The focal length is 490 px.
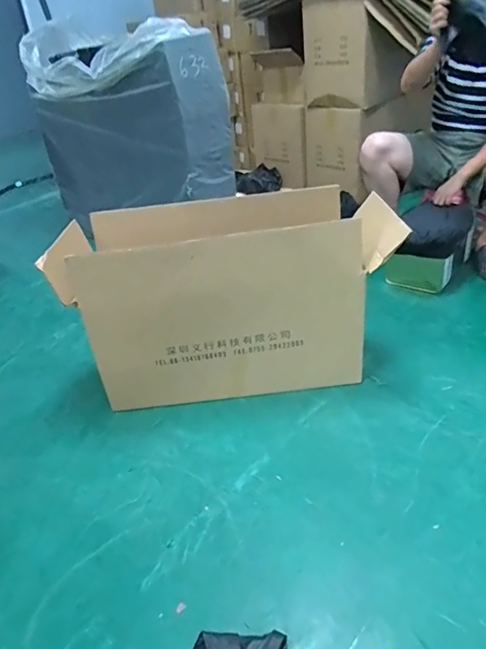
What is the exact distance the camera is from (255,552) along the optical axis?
1.086 meters

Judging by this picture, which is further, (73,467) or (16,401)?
(16,401)

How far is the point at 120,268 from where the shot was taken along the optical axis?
1.282 meters

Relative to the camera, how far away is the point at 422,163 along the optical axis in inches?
81.39

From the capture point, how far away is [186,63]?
5.677 ft

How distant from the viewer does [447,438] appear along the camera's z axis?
129.9 centimetres

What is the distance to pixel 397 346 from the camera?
163.4cm

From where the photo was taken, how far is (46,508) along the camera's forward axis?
1243 millimetres

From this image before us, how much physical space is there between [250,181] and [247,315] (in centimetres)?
159.2

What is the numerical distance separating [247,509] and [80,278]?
0.731 m

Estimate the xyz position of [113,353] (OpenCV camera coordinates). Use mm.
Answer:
(-377, 84, 1419)

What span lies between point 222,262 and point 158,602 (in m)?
0.798

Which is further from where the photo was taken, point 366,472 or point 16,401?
point 16,401

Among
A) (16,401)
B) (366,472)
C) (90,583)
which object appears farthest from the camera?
(16,401)

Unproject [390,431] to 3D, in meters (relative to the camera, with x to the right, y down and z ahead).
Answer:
(0.401, 0.293, 1.332)

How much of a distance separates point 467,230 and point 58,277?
5.055 feet

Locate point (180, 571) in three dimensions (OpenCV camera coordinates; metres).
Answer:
(-0.136, 0.539, 1.067)

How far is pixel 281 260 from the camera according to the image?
129.5 centimetres

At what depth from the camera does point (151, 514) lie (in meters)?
1.190

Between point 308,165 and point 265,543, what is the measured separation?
207.3 cm

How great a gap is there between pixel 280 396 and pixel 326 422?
176 millimetres

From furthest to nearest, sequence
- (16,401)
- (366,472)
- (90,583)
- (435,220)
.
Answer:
1. (435,220)
2. (16,401)
3. (366,472)
4. (90,583)

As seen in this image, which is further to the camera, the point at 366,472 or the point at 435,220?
the point at 435,220
